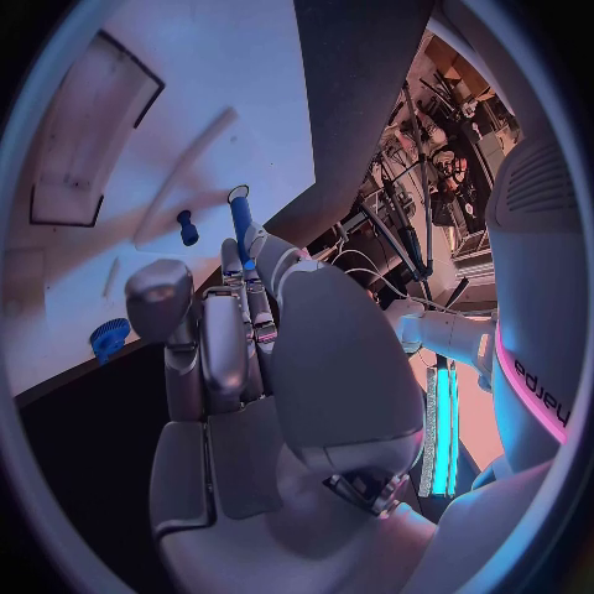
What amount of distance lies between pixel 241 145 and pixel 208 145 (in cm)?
2.7

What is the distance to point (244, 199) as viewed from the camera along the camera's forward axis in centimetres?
13.7

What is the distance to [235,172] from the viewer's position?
0.116m

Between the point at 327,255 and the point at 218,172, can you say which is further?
the point at 327,255

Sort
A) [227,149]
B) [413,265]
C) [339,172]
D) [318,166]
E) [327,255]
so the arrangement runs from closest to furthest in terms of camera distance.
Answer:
[227,149] < [318,166] < [339,172] < [413,265] < [327,255]

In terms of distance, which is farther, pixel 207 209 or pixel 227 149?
pixel 207 209

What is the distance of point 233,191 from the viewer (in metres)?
0.132

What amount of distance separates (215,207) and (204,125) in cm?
6.9

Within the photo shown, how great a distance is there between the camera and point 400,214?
1.846 ft

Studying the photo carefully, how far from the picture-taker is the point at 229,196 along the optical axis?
13.3 cm

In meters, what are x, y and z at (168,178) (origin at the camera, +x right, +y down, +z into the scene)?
(-0.080, -0.061, 0.080)

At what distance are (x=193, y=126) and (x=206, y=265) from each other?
0.175 m

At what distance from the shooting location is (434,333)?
1.068 feet

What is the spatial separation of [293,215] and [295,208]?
0.085 ft

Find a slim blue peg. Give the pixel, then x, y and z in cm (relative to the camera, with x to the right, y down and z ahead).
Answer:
(243, 222), at (-4.1, -4.9, 12.9)

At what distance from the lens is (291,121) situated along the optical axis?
107 millimetres

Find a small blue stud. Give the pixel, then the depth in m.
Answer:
[188,225], 0.110 m

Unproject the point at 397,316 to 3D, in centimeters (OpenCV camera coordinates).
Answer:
(28.4, 4.2, 39.7)

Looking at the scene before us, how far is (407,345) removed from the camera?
1.254 ft
